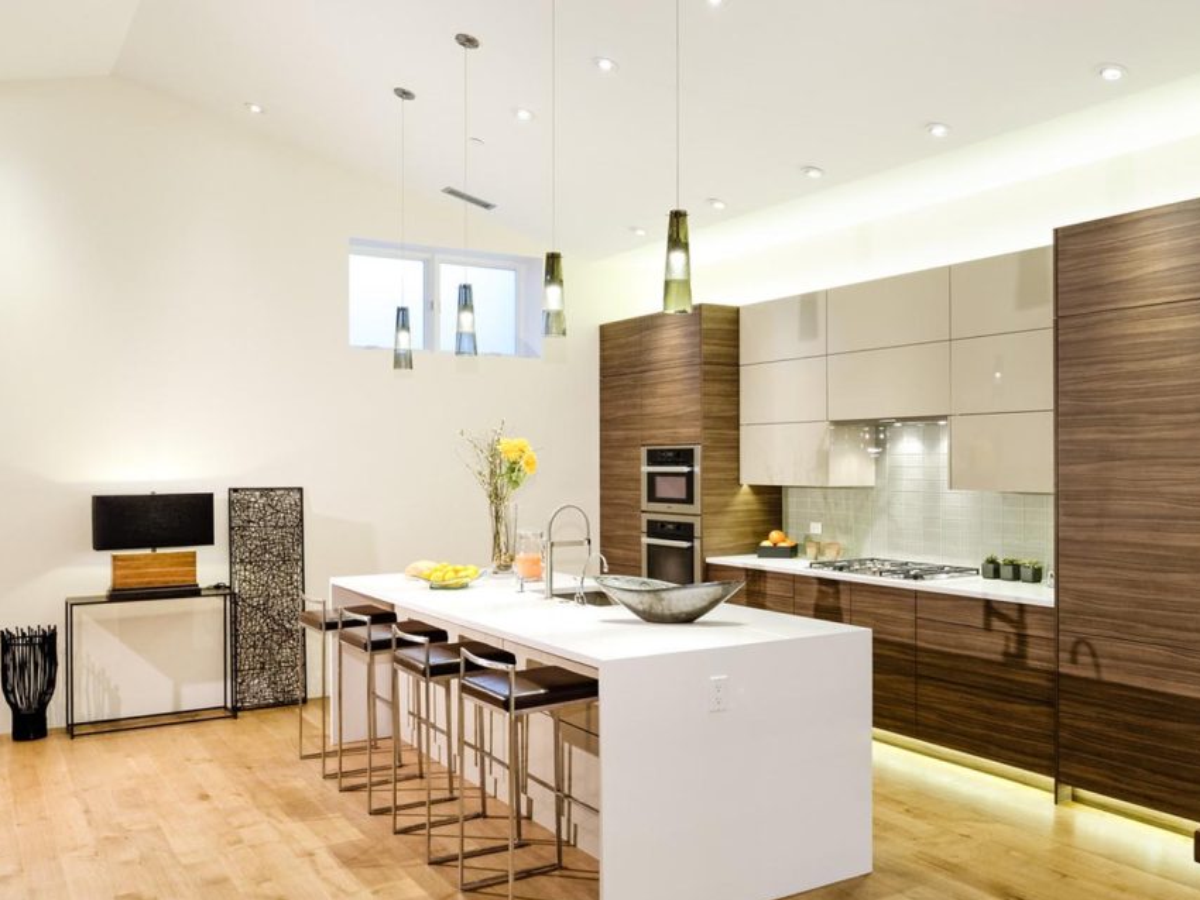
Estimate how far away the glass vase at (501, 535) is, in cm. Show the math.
Endpoints: (503, 502), (503, 572)
Actual size ≈ 32.6 cm
Apparent size = 572 - 502 = 70 px
Focal length ≈ 1050 px
Depth = focal length · actual size / apparent size = 1050 · 32.6 / 70 = 489.0 cm
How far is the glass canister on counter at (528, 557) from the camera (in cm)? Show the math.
Endpoints: (529, 530), (529, 583)
Actual size ≈ 24.1 cm
Apparent size = 583 - 530 = 53 px
Depth = focal length · actual size / apparent size = 1050 · 24.1 / 53 = 477.5 cm
